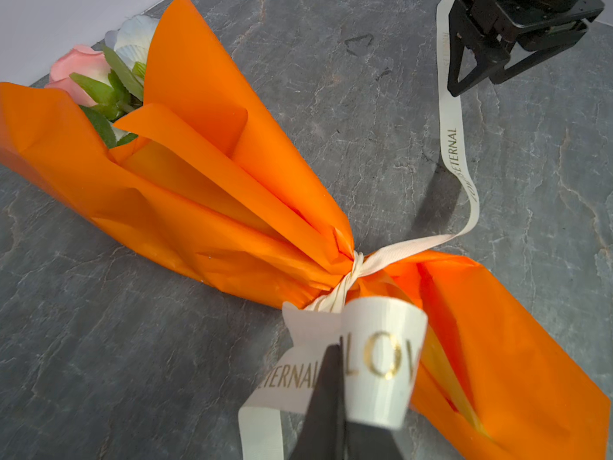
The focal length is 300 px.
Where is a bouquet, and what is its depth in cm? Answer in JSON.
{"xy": [148, 136], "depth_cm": 15.0}
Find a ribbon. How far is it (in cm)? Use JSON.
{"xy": [378, 327], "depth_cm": 7.2}
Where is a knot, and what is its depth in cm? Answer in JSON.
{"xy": [329, 302], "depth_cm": 19.1}
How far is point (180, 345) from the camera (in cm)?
22.3
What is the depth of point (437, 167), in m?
0.301
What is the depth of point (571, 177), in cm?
29.7
